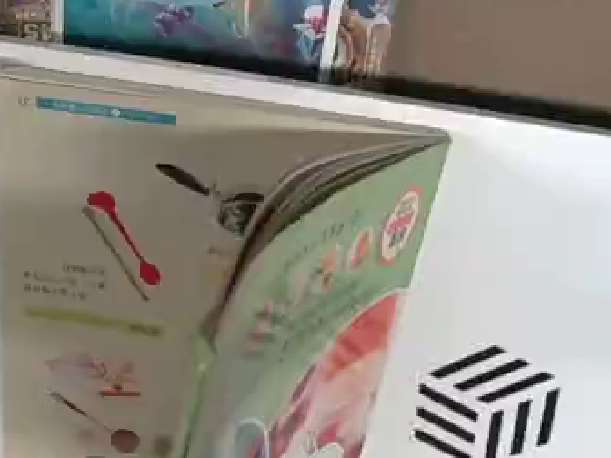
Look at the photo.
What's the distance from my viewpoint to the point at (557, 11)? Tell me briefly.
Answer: Around 0.37 m.
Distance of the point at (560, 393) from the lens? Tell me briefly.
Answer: The depth is 0.32 m.
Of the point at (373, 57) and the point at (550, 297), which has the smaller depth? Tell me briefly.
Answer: Looks like the point at (550, 297).
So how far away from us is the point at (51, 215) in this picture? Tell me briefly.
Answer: About 0.28 m from the camera.
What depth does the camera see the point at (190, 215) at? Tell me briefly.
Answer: About 0.28 m from the camera.
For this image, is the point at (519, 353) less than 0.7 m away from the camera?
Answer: Yes
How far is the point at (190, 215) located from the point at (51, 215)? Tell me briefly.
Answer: I'd say 0.06 m.
